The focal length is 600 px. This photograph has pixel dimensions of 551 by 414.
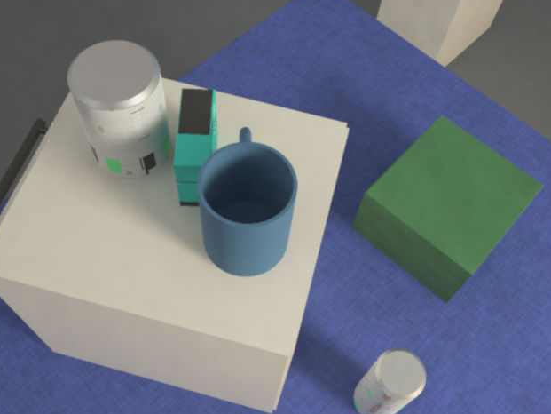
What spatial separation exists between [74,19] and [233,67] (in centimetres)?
144.4

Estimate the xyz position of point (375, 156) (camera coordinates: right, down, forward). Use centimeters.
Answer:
(15.1, -7.6, 90.1)

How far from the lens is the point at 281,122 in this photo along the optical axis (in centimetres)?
60.6

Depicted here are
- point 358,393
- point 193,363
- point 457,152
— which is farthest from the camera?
point 457,152

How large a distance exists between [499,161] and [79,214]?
21.16 inches

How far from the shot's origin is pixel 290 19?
1.03 meters

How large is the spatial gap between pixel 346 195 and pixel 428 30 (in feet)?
4.21

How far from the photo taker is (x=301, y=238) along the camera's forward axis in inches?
21.41

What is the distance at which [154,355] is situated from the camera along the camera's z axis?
2.008 ft

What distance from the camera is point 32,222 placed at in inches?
21.09

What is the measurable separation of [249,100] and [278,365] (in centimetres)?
26.6

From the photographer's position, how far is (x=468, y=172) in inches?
30.55

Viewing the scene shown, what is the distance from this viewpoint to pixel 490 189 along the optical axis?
0.77 metres

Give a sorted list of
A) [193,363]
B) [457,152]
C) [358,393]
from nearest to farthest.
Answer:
1. [193,363]
2. [358,393]
3. [457,152]

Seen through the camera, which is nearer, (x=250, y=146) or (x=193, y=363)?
(x=250, y=146)

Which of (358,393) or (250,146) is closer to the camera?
(250,146)

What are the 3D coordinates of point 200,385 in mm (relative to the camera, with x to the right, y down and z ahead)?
(-84, 201, 678)

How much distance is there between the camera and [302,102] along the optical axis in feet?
3.09

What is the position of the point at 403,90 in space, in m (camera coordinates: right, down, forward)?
(0.207, -0.189, 0.968)

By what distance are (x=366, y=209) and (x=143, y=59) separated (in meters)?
0.38

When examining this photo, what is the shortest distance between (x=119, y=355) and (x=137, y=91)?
1.041 feet

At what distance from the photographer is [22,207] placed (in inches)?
21.36

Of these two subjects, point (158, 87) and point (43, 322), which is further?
point (43, 322)
